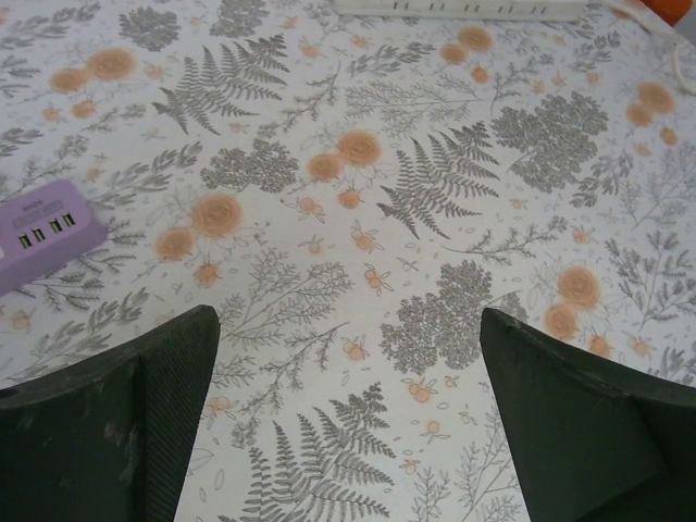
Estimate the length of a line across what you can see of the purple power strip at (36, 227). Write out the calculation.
Real size ≈ 5.9 cm
Edges: (21, 196), (56, 269)
Size in pixels = √((56 − 21)² + (269 − 196)²) = 81 px
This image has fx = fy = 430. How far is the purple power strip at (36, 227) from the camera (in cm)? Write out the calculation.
Depth = focal length × real size / size in pixels = 430 × 5.9 / 81 = 31.3 cm
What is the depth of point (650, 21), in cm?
54.1
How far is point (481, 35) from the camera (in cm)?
48.9
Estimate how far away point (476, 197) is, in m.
0.402
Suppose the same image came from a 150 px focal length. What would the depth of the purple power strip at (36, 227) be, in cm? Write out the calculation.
Depth = focal length × real size / size in pixels = 150 × 5.9 / 81 = 10.9 cm
